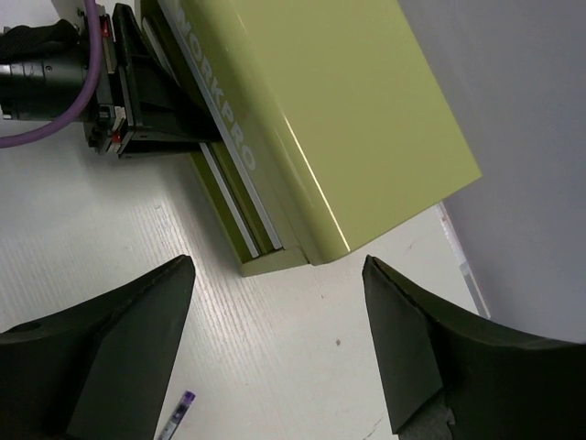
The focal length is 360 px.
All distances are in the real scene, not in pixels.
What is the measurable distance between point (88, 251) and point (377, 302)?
0.309m

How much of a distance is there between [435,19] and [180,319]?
1.576 ft

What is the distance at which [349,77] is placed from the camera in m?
0.229

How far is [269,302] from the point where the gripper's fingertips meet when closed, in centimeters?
25.7

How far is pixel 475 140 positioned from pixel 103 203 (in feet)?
1.441

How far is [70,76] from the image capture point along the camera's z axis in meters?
0.242

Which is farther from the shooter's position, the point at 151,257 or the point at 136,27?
the point at 151,257

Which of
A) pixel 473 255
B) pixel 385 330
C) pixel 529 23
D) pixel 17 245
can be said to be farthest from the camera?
pixel 473 255

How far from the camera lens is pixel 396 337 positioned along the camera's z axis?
0.106 metres

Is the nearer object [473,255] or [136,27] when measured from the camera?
[136,27]

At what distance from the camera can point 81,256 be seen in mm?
337

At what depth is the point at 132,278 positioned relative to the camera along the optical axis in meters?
0.350

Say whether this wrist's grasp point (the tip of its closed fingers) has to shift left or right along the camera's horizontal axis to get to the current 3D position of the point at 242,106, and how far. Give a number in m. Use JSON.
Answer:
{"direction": "left", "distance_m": 0.026}

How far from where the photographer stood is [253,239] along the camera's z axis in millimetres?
325

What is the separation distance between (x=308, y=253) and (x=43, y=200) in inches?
10.58

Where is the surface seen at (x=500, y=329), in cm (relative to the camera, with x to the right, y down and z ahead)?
(4.6, 2.3, 7.8)

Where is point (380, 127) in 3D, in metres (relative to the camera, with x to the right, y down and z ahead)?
(0.056, -0.063, 0.232)

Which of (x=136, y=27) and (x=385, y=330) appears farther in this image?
(x=136, y=27)

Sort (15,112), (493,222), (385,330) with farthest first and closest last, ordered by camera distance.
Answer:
(493,222) > (15,112) > (385,330)

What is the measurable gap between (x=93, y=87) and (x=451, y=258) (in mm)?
469

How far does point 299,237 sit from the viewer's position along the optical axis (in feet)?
0.752

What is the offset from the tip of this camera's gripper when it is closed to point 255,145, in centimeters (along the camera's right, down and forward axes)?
(-1.8, -6.8, 8.1)

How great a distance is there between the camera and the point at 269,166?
0.739 feet

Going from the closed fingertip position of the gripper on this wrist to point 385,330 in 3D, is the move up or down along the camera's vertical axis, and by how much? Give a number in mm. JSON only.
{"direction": "down", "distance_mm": 18}

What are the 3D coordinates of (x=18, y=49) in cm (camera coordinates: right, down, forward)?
(-17.2, -11.0, 22.2)

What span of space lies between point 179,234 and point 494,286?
428 millimetres

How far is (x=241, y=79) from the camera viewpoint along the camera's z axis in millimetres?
214
